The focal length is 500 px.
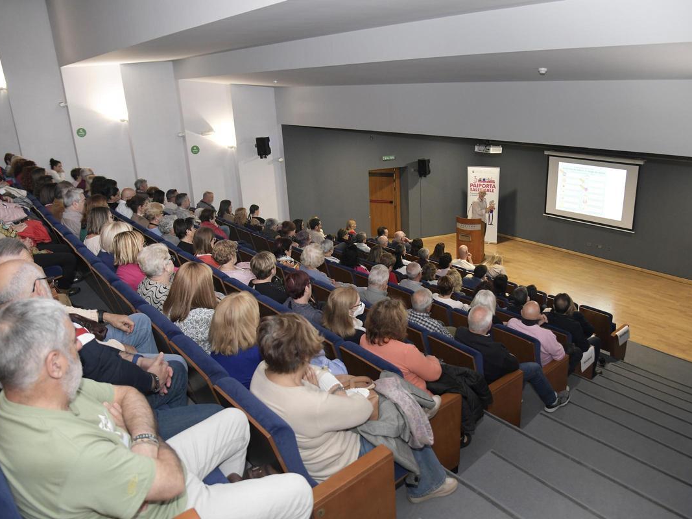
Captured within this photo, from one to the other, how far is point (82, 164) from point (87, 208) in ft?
17.5

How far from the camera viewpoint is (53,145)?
9.94 meters

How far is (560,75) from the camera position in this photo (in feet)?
17.9

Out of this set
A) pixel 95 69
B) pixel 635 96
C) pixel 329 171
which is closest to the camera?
pixel 635 96

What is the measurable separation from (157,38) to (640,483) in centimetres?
561

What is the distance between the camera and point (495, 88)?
21.6 ft

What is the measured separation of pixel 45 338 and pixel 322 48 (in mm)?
5001

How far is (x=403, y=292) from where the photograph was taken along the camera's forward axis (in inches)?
204

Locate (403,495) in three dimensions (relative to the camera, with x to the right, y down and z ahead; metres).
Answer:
(0.31, 1.27, 2.70)

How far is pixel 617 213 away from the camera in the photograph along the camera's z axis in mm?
10530

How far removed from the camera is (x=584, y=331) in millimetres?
5498

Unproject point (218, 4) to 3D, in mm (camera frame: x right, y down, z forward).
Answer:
(-971, -1951, 3844)

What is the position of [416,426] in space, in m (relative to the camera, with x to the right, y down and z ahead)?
(0.34, 0.81, 2.44)

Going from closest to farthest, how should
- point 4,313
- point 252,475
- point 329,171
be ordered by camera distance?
1. point 4,313
2. point 252,475
3. point 329,171

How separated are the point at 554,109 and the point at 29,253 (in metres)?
5.61

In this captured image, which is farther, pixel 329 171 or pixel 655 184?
pixel 329 171

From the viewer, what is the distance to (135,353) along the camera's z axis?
2.66m

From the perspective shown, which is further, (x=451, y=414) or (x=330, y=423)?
(x=451, y=414)

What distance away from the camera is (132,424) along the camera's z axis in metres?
1.78

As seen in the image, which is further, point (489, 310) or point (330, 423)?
point (489, 310)

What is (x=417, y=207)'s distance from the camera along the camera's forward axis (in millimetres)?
13513

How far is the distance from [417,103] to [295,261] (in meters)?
3.49

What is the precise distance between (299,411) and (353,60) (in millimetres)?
4206
